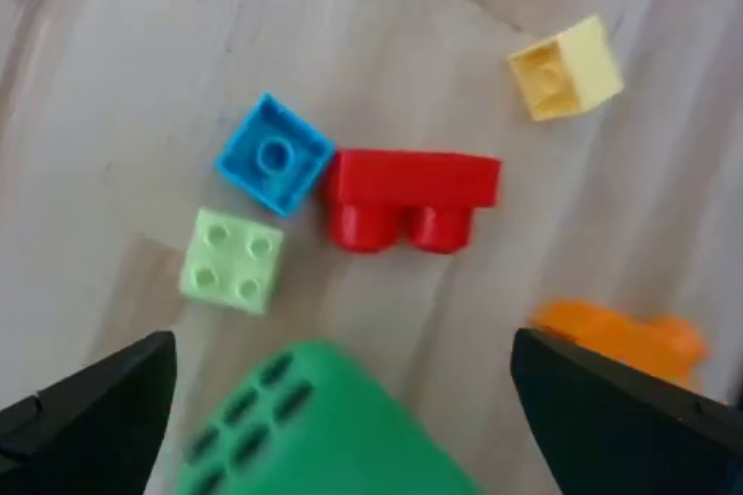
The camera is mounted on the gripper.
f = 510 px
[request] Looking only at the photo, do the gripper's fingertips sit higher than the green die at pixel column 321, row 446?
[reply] Yes.
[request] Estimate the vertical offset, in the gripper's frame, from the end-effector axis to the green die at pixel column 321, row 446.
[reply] 4.4 cm down.
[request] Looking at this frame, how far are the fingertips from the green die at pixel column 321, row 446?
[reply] 4.9 cm.
